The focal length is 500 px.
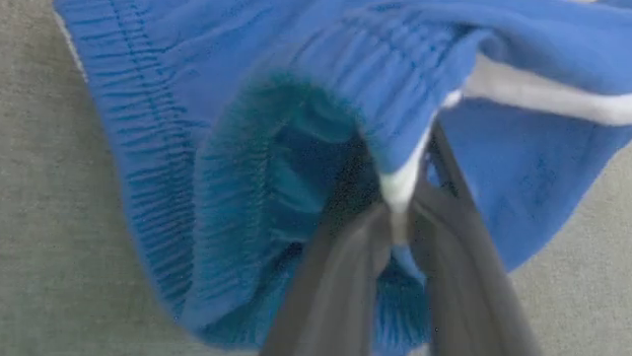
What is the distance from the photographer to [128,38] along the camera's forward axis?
0.507 feet

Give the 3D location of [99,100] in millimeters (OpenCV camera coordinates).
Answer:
(-60, -22, 145)

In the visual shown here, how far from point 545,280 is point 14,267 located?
0.232 m

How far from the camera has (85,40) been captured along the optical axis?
145 millimetres

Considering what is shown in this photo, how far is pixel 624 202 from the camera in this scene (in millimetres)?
332

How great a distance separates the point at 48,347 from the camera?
5.41 inches

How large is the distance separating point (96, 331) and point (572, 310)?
0.772 feet

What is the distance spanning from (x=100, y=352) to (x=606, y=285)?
10.92 inches

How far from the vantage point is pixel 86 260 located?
0.144m

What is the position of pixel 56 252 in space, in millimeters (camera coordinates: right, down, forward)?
(-66, 18, 140)

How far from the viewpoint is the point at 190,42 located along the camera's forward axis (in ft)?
0.540

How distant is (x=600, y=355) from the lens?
277 mm

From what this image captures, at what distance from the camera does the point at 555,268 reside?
26.7 cm

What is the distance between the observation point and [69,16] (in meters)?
0.143

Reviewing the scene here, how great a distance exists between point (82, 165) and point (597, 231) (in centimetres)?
28.8

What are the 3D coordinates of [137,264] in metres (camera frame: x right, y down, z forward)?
(-0.049, 0.023, 0.150)

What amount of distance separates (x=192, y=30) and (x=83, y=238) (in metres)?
0.071
